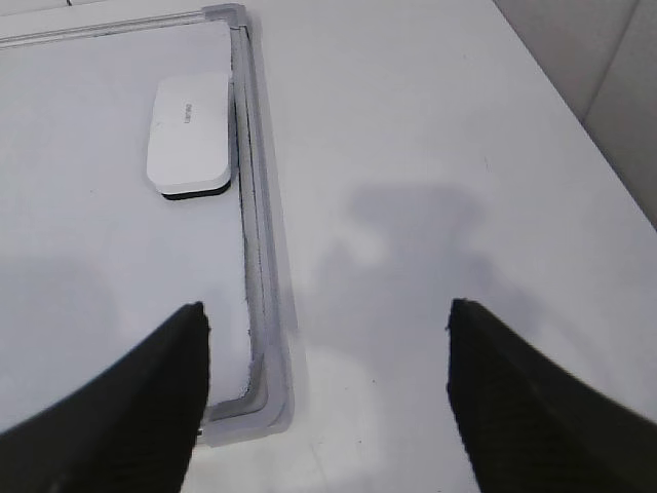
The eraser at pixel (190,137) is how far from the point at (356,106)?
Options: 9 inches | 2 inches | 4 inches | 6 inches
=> 6 inches
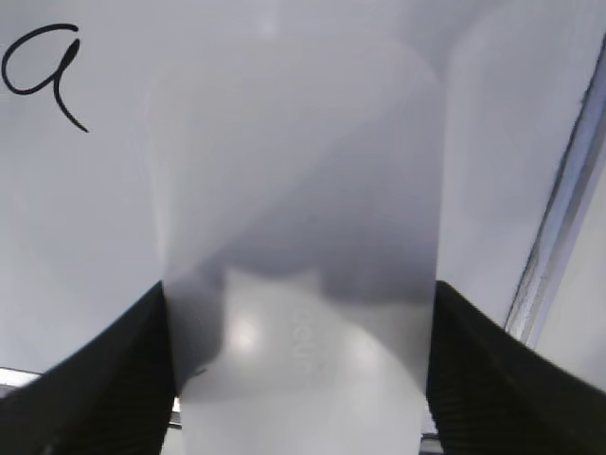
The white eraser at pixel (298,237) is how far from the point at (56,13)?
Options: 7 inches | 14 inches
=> 7 inches
